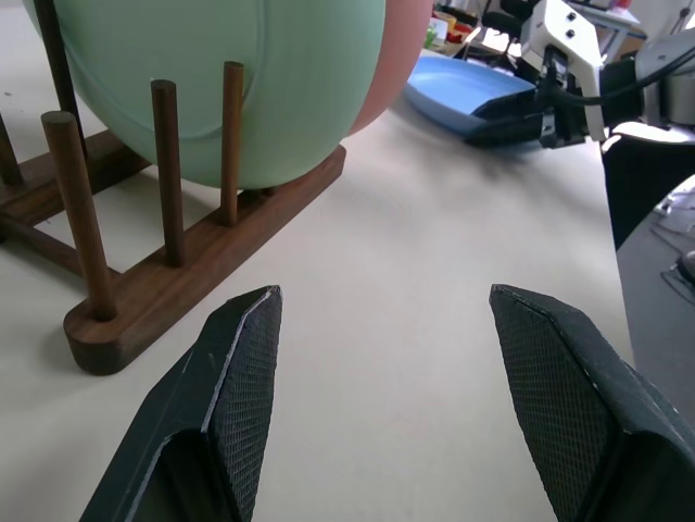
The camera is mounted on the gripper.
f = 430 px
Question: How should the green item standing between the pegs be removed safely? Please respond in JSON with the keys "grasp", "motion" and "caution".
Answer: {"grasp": "Hold it gently by its exposed upper rim", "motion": "Lift it straight up until it clears the pegs", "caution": "Avoid knocking the adjacent pink item or tipping the holder"}

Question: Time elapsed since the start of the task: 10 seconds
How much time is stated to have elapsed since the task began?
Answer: The stated elapsed time is 10 seconds.

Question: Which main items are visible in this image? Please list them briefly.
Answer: Wooden rack, green and pink dishware, blue dish, robotic arm, gripper fingers, table.

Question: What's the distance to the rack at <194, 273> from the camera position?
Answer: roughly 192 mm

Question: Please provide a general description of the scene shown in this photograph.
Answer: The view looks across a pale tabletop between two dark gripper fingers with textured inner surfaces. A wooden holder with upright pegs supports green and pink dishware on the left. Further back, another robotic arm reaches towards a blue dish near the edge of the table, with a cluttered room beyond.

